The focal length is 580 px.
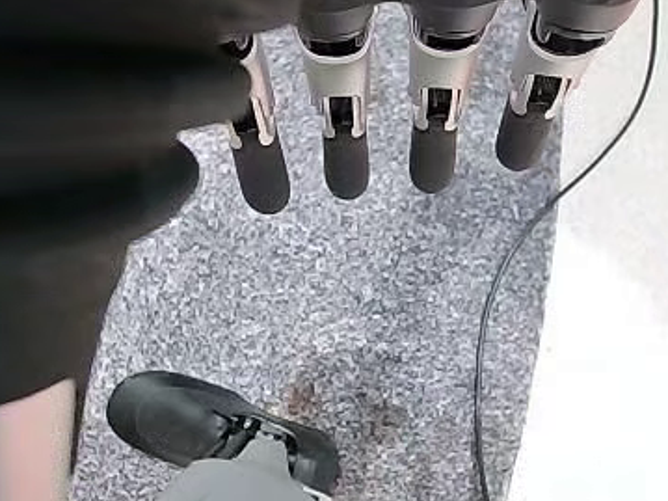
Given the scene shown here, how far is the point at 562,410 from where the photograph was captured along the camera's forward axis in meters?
0.532

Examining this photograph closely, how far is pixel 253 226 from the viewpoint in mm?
554

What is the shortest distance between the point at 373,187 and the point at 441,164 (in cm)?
37.0

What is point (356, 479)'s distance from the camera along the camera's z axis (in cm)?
50.2

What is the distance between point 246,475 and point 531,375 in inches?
13.23

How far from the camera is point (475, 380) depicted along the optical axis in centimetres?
53.1

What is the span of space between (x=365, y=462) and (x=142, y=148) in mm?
493

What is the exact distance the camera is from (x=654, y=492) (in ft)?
1.702

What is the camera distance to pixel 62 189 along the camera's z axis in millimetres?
51

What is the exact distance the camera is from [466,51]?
156 mm

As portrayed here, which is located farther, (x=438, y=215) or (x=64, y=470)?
(x=438, y=215)

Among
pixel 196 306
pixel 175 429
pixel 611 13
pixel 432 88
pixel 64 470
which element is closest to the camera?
pixel 64 470

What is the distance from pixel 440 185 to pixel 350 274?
332 mm

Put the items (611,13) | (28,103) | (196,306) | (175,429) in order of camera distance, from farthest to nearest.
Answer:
(196,306)
(175,429)
(611,13)
(28,103)

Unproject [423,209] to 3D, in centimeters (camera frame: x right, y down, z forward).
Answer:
(8.7, -3.8, 57.0)

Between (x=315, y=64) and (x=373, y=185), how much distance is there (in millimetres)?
429

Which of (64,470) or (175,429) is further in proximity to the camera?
(175,429)

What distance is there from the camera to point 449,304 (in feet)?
1.797

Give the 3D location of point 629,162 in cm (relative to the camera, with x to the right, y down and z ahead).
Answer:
(31.1, -9.1, 61.0)

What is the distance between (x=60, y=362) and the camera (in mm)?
60

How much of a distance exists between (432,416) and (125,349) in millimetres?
276

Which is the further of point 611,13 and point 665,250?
point 665,250

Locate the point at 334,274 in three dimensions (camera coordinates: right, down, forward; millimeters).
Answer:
(1, 23, 548)
